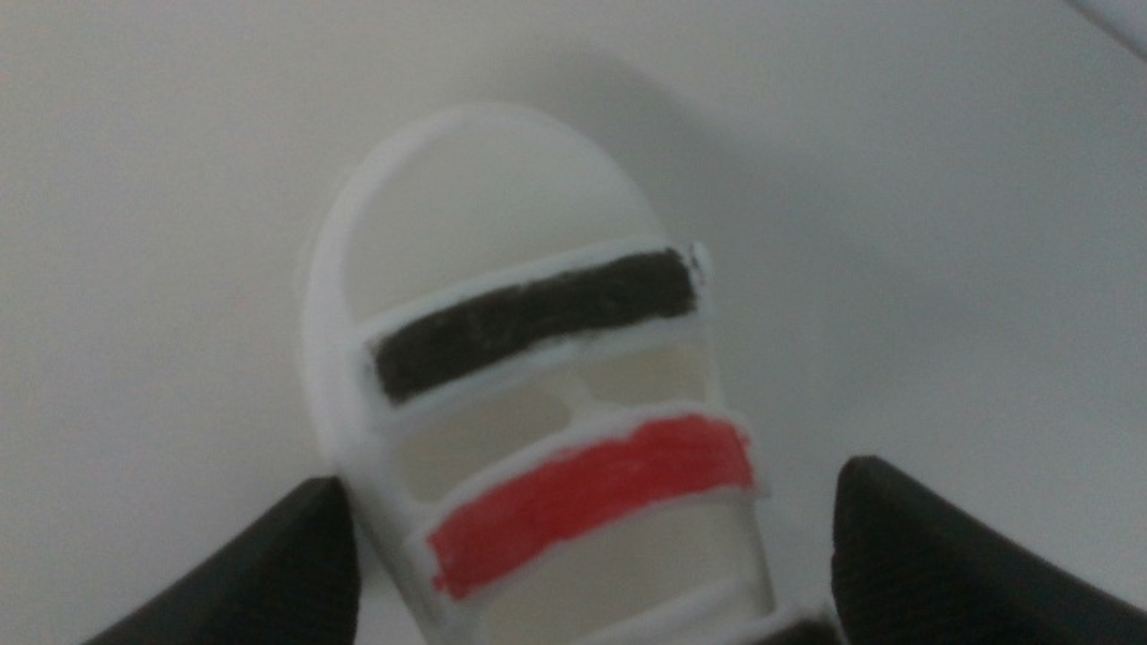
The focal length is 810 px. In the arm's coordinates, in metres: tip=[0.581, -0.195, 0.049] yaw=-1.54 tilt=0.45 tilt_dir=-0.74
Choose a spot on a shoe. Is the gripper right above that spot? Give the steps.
Shoe: at (538, 412)
Spot straight below the gripper: (607, 521)
Error right in the image ≈ -0.013 m
Error up in the image ≈ 0.020 m
Image right, in the arm's axes = (cos(yaw), sin(yaw)) = (cos(-1.54), sin(-1.54)) = (0.031, -1.000)
Image up, in the arm's axes = (-sin(yaw), cos(yaw)) = (1.000, 0.031)
Move = error right × image right + error up × image up = -0.013 × (0.031, -1.000) + 0.020 × (1.000, 0.031) = (0.020, 0.014) m
New position = tip + move = (0.581, -0.195) + (0.020, 0.014) = (0.601, -0.181) m
Length of the move = √(0.020² + 0.014²) = 0.024 m
Lined up (within 0.02 m)? 0.024 ≥ 0.02, so no
